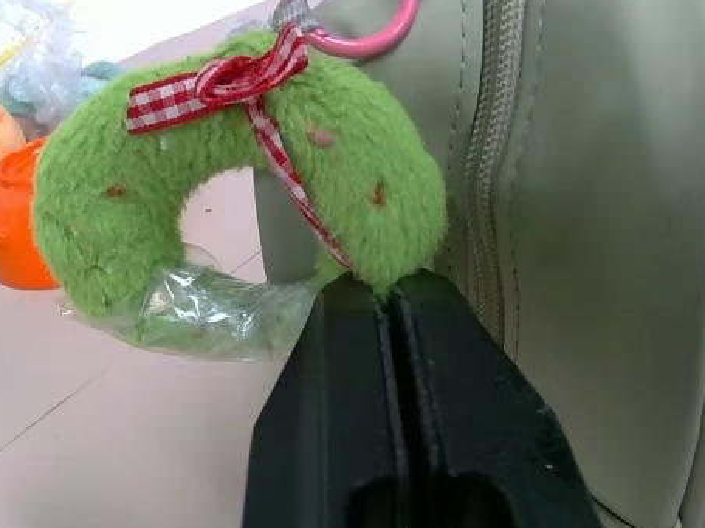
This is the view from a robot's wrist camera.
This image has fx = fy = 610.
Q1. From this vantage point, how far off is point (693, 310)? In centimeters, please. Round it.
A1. 9 centimeters.

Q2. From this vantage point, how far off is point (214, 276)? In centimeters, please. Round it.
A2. 11 centimeters.

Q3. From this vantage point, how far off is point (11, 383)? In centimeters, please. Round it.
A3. 26 centimeters.

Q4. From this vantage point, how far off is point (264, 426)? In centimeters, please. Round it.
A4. 7 centimeters.

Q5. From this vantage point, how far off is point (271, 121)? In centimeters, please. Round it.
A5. 9 centimeters.

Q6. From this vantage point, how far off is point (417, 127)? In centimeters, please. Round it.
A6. 10 centimeters.

